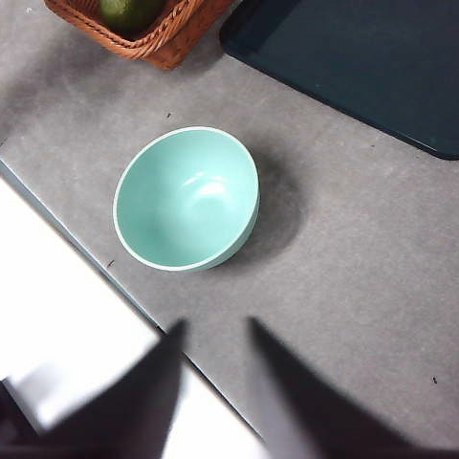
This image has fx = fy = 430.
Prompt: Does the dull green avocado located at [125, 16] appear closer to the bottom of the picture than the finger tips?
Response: No.

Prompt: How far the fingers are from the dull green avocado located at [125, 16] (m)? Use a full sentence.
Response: Distance from the claw tips to the dull green avocado located at [125, 16] is estimated at 0.433 meters.

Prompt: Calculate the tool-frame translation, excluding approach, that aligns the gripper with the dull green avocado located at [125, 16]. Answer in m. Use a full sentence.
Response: It's 0.095 meters left and 0.115 meters up in the gripper's frame.

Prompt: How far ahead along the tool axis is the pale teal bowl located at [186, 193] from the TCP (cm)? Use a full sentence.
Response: Projected onto the approach axis, the distance from the fingertips to the pale teal bowl located at [186, 193] comes to 27.0 centimeters.

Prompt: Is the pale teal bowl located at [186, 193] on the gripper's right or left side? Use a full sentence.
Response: Relative to my fingers, the pale teal bowl located at [186, 193] is on my left.

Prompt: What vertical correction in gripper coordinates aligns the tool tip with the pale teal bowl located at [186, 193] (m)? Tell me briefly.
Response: It's 0.039 meters down.

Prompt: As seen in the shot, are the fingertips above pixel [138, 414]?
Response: Yes.

